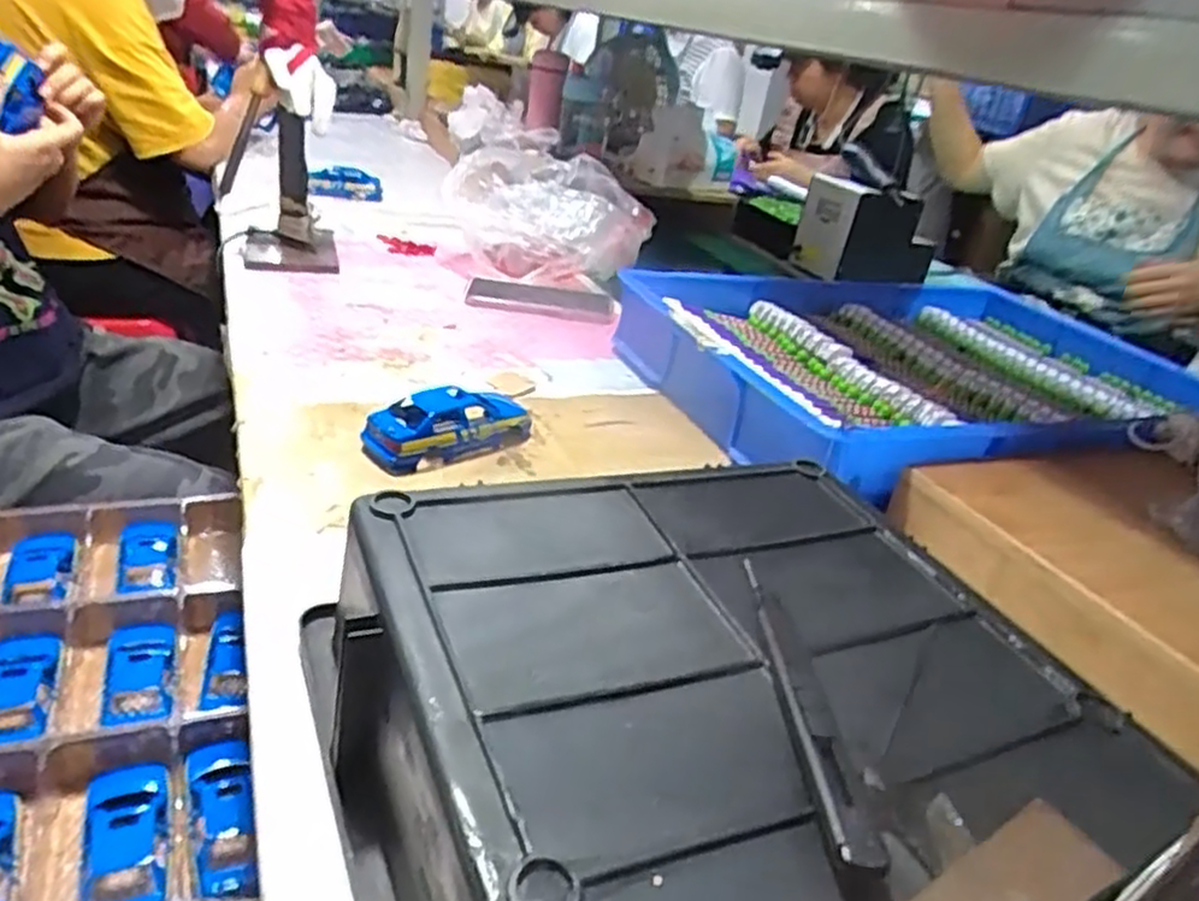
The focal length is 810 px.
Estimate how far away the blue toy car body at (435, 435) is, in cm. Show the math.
Edge pixels: (363, 451), (521, 405)
Real size ≈ 12.5 cm
Size in pixels = √((521 - 363)² + (451 - 405)²) = 165 px
Distance = focal length × real size / size in pixels = 810 × 12.5 / 165 = 61.4 cm
